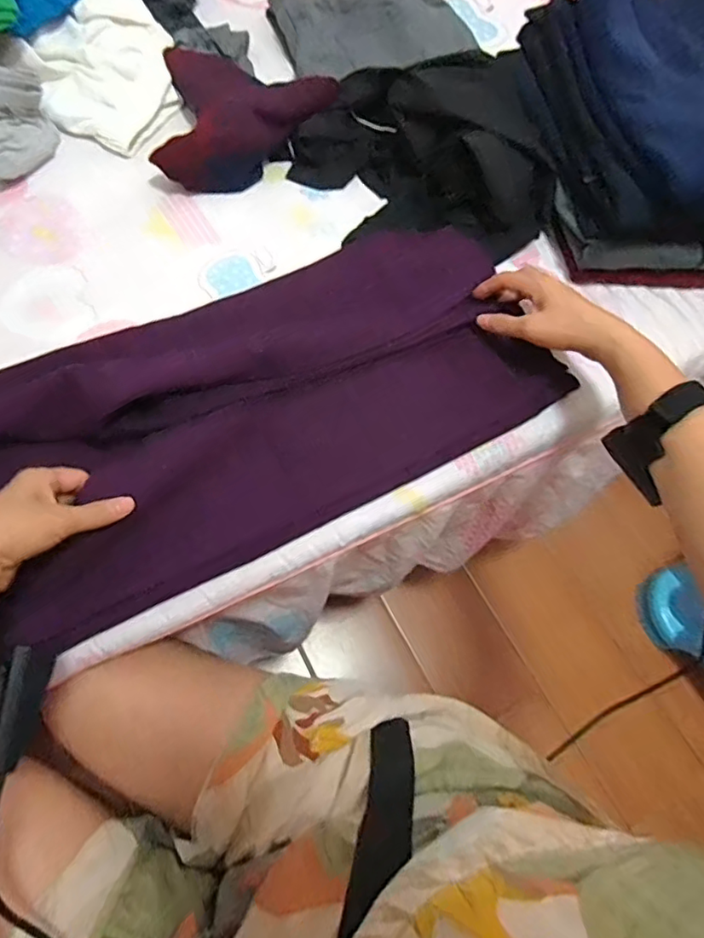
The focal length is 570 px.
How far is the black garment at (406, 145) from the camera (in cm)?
64.0
